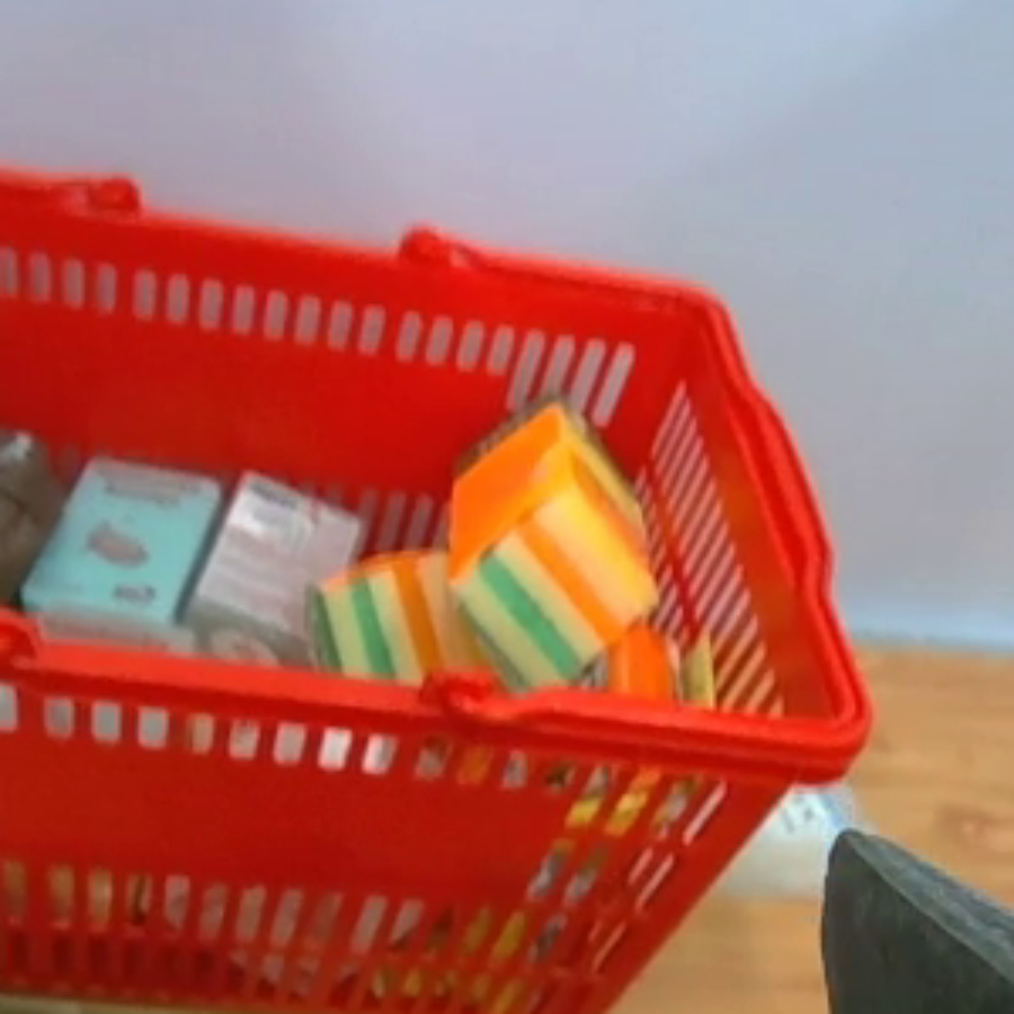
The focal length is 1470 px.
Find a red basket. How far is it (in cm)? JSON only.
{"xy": [305, 843], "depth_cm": 54.5}
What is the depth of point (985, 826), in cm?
84.0
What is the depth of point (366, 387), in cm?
73.2
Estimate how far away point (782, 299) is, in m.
0.789
